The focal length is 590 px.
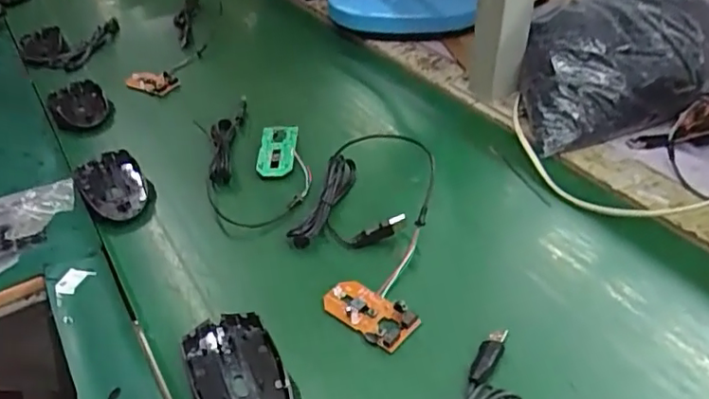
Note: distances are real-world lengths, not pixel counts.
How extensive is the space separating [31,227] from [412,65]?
1.544ft

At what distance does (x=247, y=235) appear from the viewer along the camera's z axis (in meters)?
0.507

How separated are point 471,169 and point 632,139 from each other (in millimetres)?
150

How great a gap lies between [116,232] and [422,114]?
35.6 cm

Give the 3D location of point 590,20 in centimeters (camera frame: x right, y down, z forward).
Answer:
(22.7, -17.3, 61.8)

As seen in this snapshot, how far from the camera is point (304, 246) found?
49.4cm

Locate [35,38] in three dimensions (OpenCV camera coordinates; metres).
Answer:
(-0.485, -0.245, 0.867)

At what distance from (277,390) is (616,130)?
0.411 meters

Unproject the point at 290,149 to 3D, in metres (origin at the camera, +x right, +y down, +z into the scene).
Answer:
(-0.065, -0.049, 0.590)

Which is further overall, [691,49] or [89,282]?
[691,49]

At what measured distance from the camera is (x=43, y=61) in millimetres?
781

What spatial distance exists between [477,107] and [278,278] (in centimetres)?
29.8

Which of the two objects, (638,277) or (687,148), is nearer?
(638,277)

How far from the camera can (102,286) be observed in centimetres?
46.2

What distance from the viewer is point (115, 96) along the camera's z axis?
74.3 centimetres

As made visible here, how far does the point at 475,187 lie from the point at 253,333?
26.6cm

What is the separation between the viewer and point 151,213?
0.539 meters

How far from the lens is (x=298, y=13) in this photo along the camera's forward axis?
0.940 meters

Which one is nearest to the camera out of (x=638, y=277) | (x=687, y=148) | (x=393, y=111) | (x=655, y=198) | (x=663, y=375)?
(x=663, y=375)

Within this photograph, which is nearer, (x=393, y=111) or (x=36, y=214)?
(x=36, y=214)

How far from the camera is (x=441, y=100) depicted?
27.07 inches

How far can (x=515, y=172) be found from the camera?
580 mm

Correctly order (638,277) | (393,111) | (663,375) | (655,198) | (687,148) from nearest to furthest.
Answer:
(663,375) → (638,277) → (655,198) → (687,148) → (393,111)
